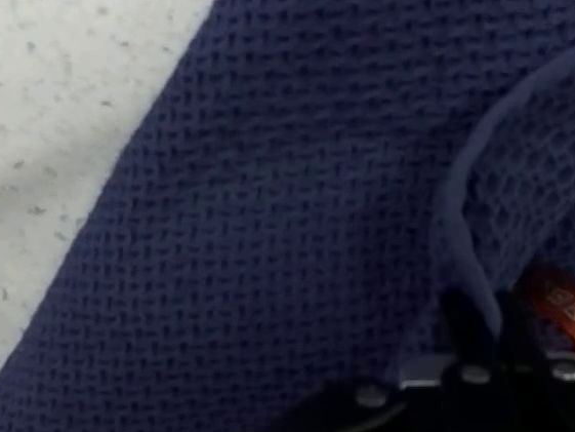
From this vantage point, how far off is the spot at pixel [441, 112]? Approximately 0.176 meters
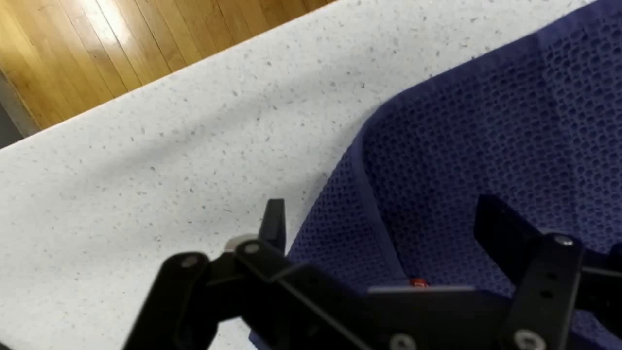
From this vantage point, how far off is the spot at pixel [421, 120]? Approximately 0.186 meters
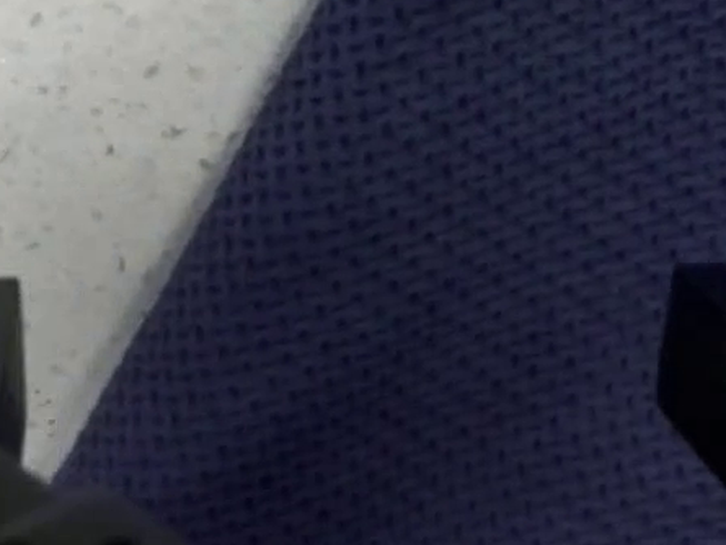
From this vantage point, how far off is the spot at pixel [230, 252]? Approximately 0.232 meters
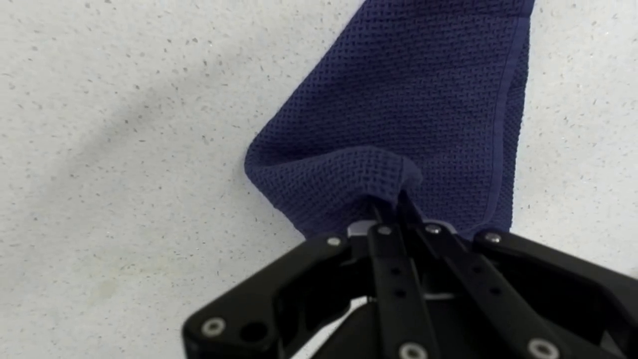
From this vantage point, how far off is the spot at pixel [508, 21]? Approximately 0.225 meters
